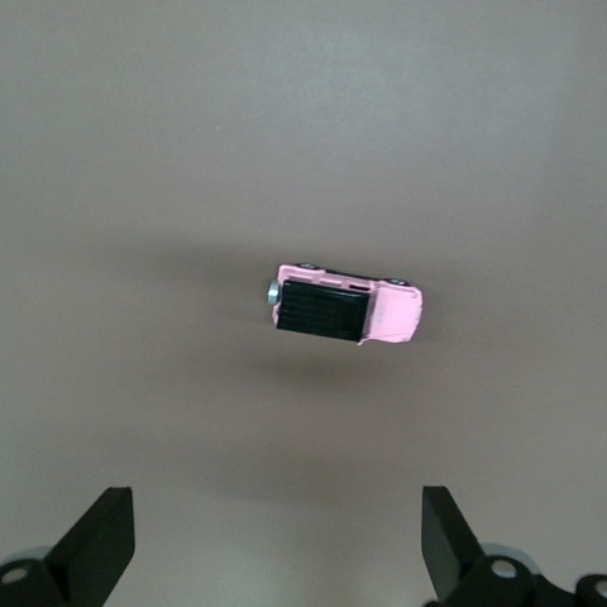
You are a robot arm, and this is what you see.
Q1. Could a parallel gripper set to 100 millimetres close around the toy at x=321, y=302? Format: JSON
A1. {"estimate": true}

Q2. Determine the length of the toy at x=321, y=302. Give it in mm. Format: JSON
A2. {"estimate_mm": 129}

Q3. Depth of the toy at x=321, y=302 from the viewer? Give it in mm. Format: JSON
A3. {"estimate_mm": 391}

